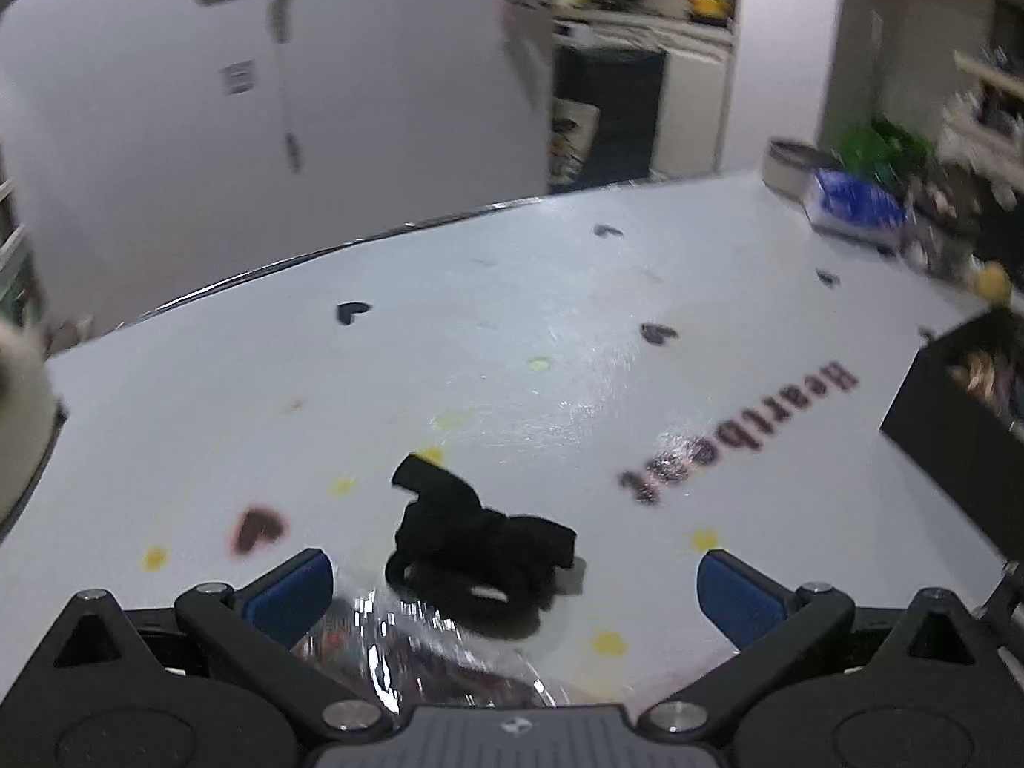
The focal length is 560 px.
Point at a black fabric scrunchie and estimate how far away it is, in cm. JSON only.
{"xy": [480, 560], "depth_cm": 22.3}
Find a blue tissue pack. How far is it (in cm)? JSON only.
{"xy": [854, 207], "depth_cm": 51.6}
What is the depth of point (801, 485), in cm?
28.1
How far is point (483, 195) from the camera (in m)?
1.167
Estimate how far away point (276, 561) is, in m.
0.243
